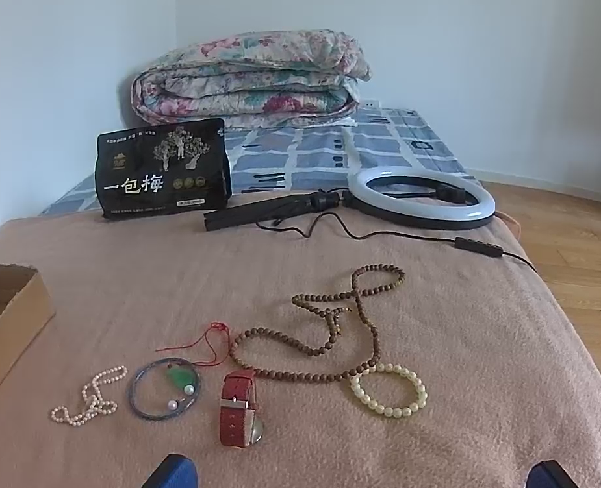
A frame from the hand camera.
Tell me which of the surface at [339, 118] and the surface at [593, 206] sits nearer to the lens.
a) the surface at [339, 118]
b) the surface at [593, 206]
a)
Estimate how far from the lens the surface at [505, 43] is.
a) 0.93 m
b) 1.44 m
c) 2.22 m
b)
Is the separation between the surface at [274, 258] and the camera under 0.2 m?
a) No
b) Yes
a)
